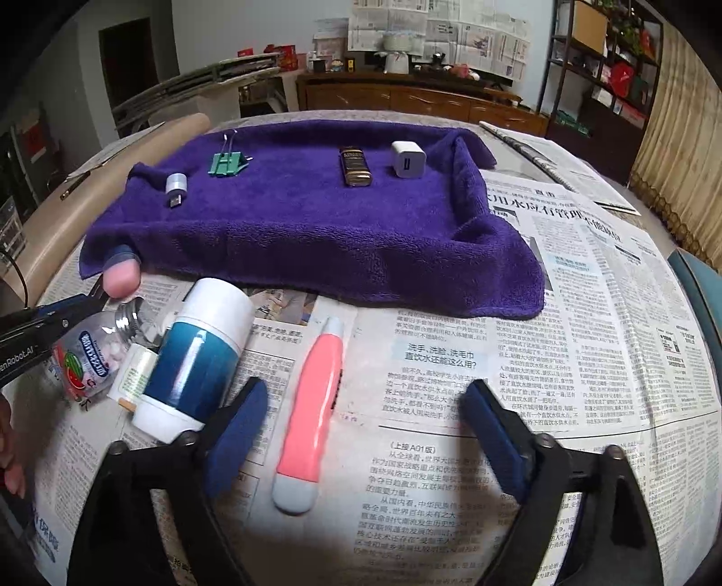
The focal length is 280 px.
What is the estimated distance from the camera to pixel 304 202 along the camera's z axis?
0.202m

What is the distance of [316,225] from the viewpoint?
0.131m

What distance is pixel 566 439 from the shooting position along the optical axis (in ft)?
0.326

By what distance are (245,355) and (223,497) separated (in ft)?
0.232

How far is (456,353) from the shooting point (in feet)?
0.429

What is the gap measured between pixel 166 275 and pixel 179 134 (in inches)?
16.20

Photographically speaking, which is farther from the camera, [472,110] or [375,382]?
[472,110]

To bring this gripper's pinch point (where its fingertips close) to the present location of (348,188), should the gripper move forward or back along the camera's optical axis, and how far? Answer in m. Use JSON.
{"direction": "forward", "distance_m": 0.085}

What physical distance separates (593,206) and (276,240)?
0.345m

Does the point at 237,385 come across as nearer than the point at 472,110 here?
Yes

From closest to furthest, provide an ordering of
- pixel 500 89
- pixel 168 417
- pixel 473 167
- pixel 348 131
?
pixel 168 417
pixel 473 167
pixel 348 131
pixel 500 89

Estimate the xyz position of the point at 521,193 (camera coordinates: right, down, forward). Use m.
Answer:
(0.159, -0.118, 0.235)

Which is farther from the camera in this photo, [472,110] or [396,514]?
[472,110]

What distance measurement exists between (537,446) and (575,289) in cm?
14.8

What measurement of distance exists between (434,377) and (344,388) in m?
0.041

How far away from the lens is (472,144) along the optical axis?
240 mm

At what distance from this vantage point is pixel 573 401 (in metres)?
0.111

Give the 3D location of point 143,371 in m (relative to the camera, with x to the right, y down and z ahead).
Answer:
(-0.100, 0.028, 0.092)

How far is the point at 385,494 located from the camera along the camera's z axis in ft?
0.301

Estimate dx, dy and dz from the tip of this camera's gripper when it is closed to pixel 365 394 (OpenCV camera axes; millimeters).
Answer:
(-2, 1, -11)

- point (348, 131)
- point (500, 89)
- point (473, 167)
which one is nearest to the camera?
point (473, 167)

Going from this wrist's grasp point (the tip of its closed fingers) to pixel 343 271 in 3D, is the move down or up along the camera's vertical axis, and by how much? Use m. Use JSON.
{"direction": "up", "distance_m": 0.055}

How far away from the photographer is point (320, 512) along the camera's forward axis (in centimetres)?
8.7

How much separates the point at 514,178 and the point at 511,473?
30.1cm

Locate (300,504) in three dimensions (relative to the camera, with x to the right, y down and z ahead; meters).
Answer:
(-0.025, 0.075, 0.085)

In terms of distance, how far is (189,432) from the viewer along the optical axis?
6.9cm

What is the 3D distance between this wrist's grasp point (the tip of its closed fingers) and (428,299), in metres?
0.052
